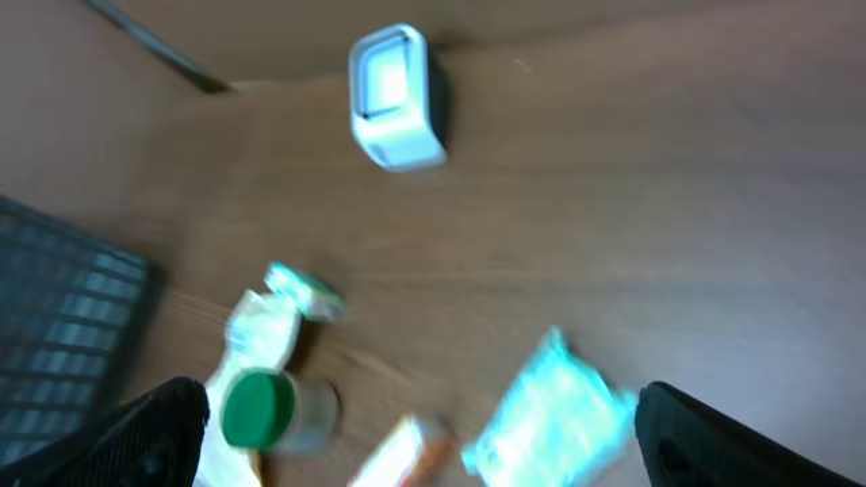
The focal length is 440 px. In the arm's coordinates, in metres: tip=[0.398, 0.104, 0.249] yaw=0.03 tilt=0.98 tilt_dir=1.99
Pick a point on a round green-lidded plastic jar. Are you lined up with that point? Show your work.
Round green-lidded plastic jar: at (280, 410)
Spot straight below the gripper: (609, 436)
Offset right in the picture ≈ -0.247 m
Offset up in the picture ≈ 0.019 m
Picture right, in the arm's axes = (cos(yaw), sin(yaw)) = (cos(0.03), sin(0.03)) = (1.000, 0.030)
Picture up, in the arm's axes = (-sin(yaw), cos(yaw)) = (-0.030, 1.000)
Move = offset right × picture right + offset up × picture up = -0.247 × (1.000, 0.030) + 0.019 × (-0.030, 1.000) = (-0.248, 0.012) m
New position = tip + move = (0.398, 0.104) + (-0.248, 0.012) = (0.150, 0.116) m
Length of the move = √((-0.248)² + 0.012²) = 0.248 m
Lined up (within 0.02 m)? 0.248 ≥ 0.02, so no
